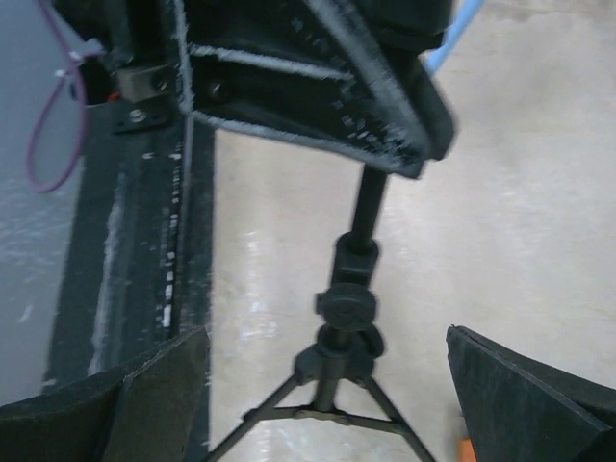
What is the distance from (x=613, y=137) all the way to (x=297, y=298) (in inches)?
12.05

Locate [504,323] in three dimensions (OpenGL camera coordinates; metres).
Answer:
(0.150, -0.071, -0.307)

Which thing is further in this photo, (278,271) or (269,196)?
(269,196)

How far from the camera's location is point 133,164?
449 mm

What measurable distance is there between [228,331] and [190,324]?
0.124 ft

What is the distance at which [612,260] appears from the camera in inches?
12.02

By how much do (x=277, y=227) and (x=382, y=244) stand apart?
0.098 metres

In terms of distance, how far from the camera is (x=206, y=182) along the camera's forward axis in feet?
1.399

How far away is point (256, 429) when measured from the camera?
1.052 ft

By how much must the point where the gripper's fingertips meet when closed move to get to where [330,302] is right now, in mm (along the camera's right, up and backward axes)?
(2, 12, -7)

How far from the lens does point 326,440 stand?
1.003 ft

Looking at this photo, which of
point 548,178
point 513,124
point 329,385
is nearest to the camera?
point 329,385

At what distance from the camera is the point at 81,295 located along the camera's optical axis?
15.64 inches

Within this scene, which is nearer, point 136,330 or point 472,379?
point 472,379

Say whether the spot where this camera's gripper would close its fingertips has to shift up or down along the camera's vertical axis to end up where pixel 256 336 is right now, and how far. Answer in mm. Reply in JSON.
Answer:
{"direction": "down", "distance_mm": 50}

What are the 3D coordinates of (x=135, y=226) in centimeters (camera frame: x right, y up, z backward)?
(-16.8, 0.4, -41.7)

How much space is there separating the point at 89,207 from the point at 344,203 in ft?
0.859

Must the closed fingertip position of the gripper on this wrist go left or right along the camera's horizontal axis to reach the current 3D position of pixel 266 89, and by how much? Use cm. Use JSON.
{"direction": "left", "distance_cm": 2.0}

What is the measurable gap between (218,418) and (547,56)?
0.443 meters

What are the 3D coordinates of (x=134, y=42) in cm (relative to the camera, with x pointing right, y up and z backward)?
(-5.4, 5.9, -13.3)

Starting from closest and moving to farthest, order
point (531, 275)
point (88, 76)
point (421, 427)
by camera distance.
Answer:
point (421, 427), point (531, 275), point (88, 76)

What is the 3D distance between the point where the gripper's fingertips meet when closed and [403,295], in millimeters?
202

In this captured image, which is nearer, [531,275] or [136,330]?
[531,275]

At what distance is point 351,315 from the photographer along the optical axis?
155 mm

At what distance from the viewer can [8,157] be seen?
0.493m

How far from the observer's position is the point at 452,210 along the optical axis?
1.156 feet

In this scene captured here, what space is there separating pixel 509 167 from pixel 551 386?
0.315 m
